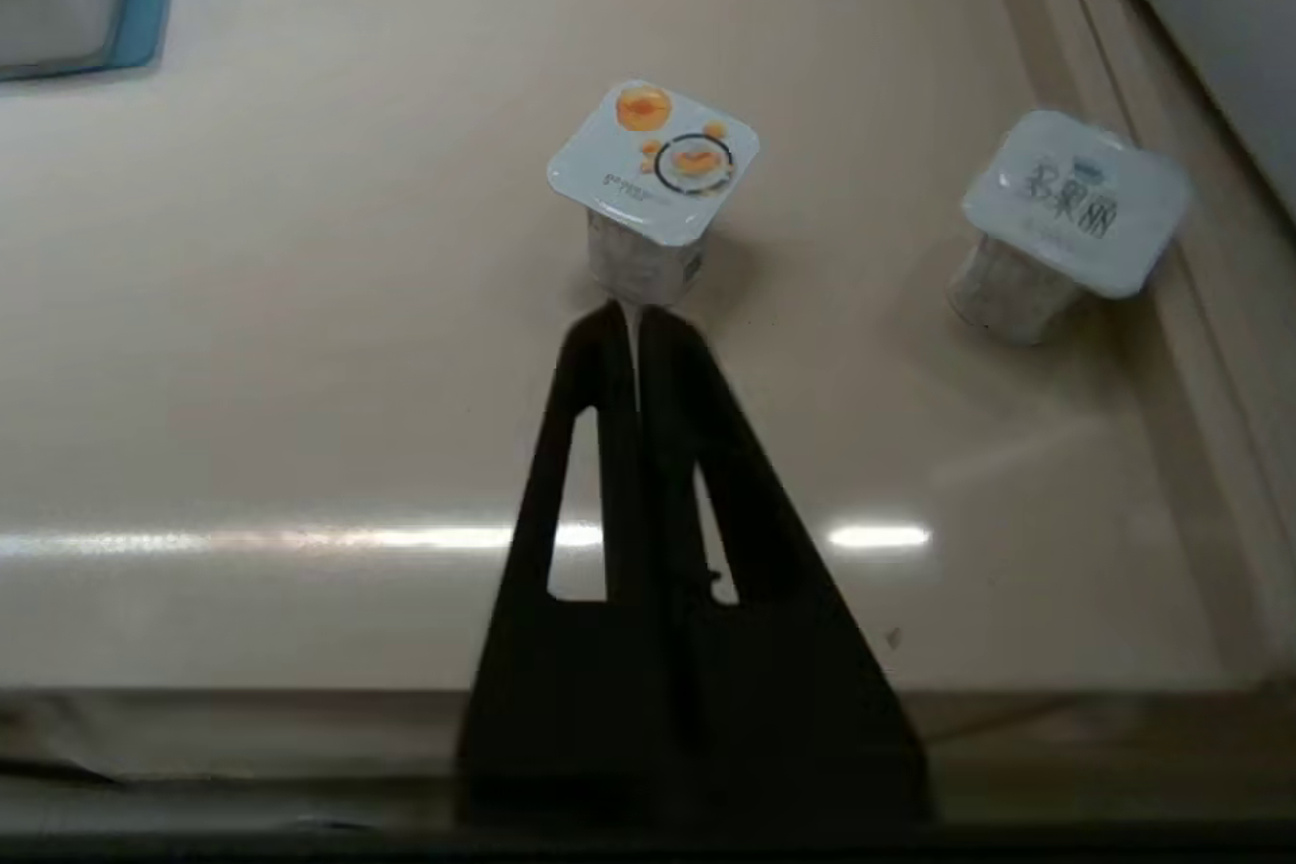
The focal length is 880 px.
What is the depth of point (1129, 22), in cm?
41.3
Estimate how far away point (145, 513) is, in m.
0.33
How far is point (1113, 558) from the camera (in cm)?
30.1
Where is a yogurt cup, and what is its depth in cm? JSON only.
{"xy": [655, 158], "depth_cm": 32.0}
